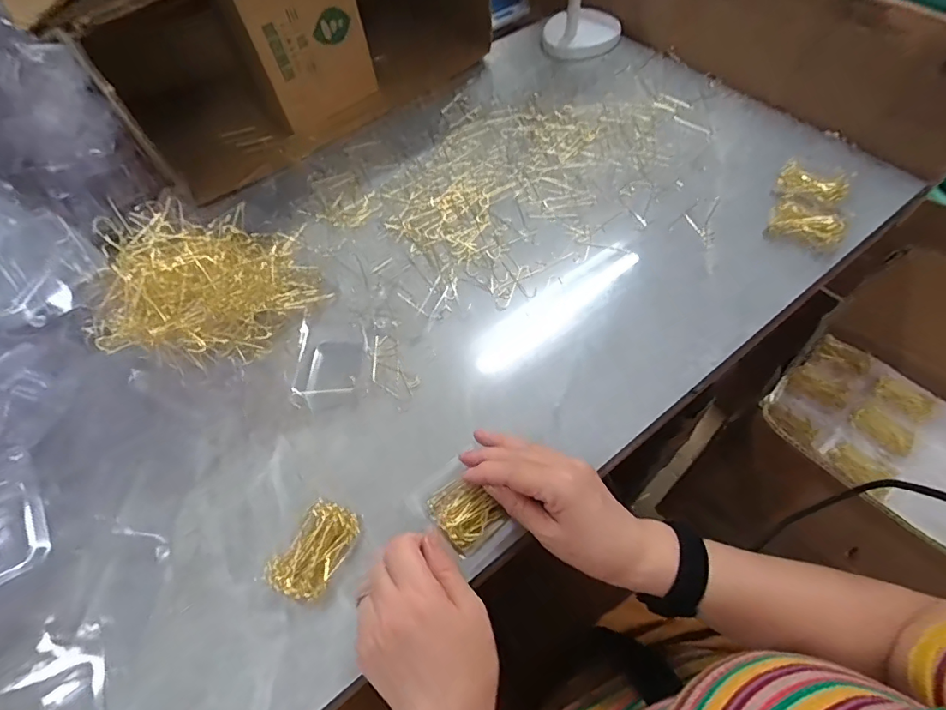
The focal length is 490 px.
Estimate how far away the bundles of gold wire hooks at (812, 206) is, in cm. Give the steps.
Opposite edges: (772, 206), (847, 228)
True size ≈ 8.5 cm
Size in the image = √((847 - 772)² + (228 - 206)²) = 78 px
Depth = focal length × true size / size in the image = 490 × 8.5 / 78 = 53.4 cm
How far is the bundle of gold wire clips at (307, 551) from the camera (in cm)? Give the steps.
Opposite edges: (341, 505), (283, 595)
True size ≈ 8.3 cm
Size in the image = √((341 - 283)² + (595 - 505)²) = 107 px
Depth = focal length × true size / size in the image = 490 × 8.3 / 107 = 38.0 cm
